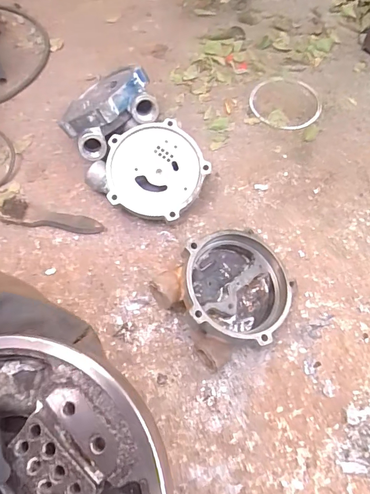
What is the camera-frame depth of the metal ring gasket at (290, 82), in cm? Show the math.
Opposite edges: (248, 104), (321, 104)
Real span across the line of sight ≈ 15.2 cm
Span in pixels = 321 - 248 = 73 px
Focal length ≈ 390 px
Depth = focal length * real span / span in pixels = 390 * 15.2 / 73 = 81.2 cm
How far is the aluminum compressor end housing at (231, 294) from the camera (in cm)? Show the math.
Opposite edges: (236, 229), (236, 343)
Real span across the line of sight ≈ 17.1 cm
Span in pixels = 343 - 229 = 114 px
Depth = focal length * real span / span in pixels = 390 * 17.1 / 114 = 58.5 cm
